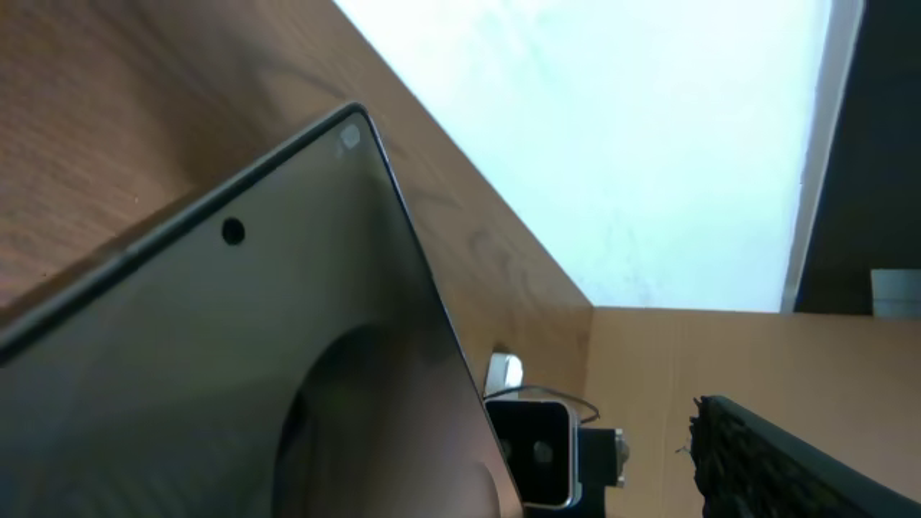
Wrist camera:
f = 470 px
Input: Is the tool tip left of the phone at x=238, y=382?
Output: no
